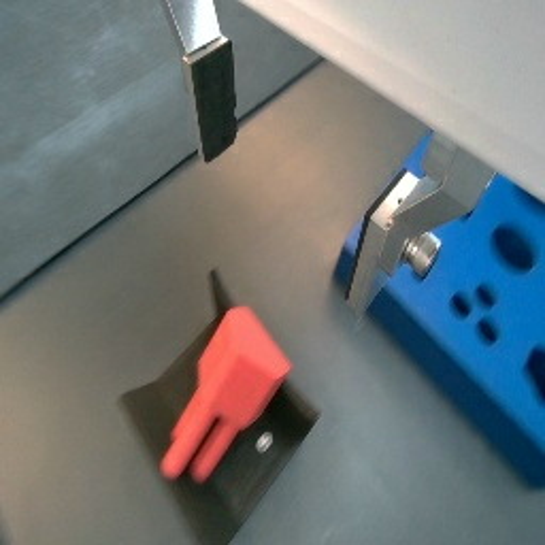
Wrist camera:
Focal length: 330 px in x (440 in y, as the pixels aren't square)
Question: the depth at the spot at x=218, y=507 (cm)? Round it.
Answer: approximately 26 cm

Question: Camera-to-spot at x=371, y=443 range (cm)? Round it.
Answer: approximately 30 cm

Question: If I drew a straight line from the spot at x=194, y=81 to the spot at x=13, y=371, how long would it be (cm)? Round it.
Answer: approximately 30 cm

Question: Depth check: is the spot at x=350, y=145 in front of the spot at x=13, y=371 from the camera's point of view? Write 1 for yes and 0 for no.
Answer: 0

Question: Depth-wise, the spot at x=194, y=81 or the spot at x=233, y=282: which comes first?
Answer: the spot at x=194, y=81

Question: Compute the depth of the spot at x=58, y=252 in camera coordinates. [cm] Round it.
Answer: approximately 35 cm

